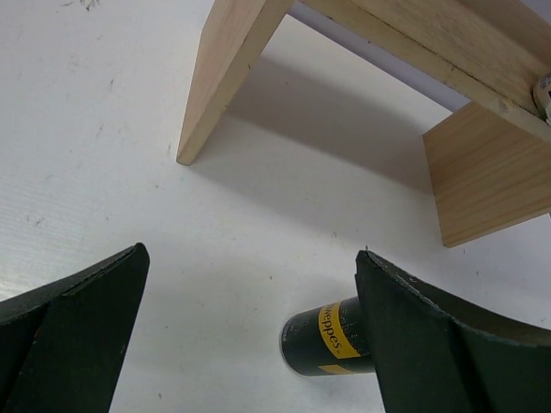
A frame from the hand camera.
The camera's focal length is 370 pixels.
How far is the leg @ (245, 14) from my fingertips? 18.2 centimetres
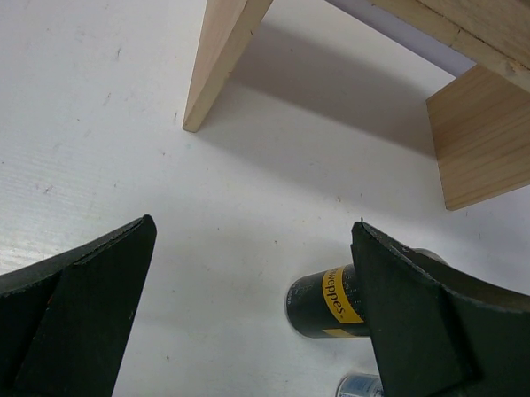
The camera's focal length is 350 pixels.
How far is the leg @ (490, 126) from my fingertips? 44.8 centimetres
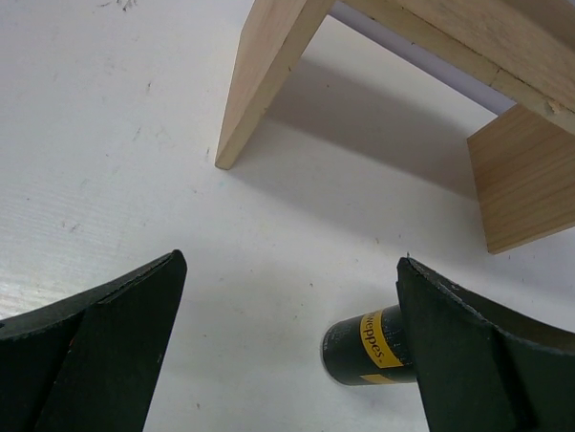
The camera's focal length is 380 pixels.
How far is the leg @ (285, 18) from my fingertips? 17.9 centimetres
